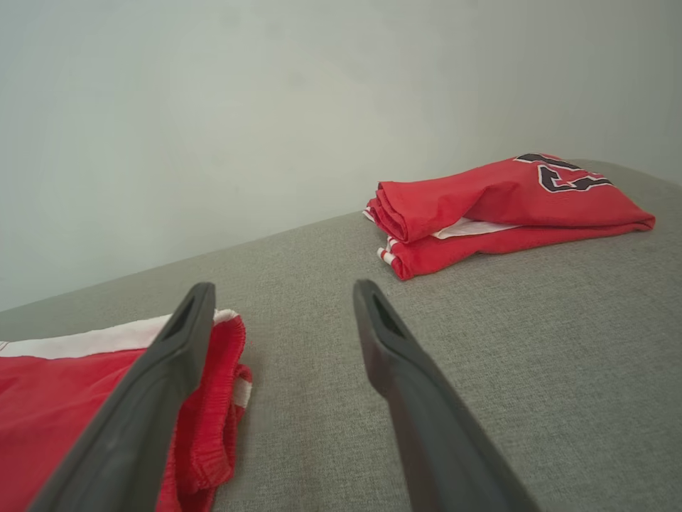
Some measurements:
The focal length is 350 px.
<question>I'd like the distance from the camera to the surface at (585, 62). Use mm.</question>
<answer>Close to 523 mm.</answer>
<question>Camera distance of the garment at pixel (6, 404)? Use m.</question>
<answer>Estimated at 0.217 m.</answer>
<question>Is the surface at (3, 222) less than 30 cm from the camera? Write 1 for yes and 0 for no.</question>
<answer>0</answer>
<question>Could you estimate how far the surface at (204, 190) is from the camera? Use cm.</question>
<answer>It's roughly 54.1 cm from the lens.</answer>
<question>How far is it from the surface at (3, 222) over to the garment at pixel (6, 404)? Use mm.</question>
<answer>Close to 488 mm.</answer>
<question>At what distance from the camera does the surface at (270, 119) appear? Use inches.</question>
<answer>It's roughly 19.9 in from the lens.</answer>
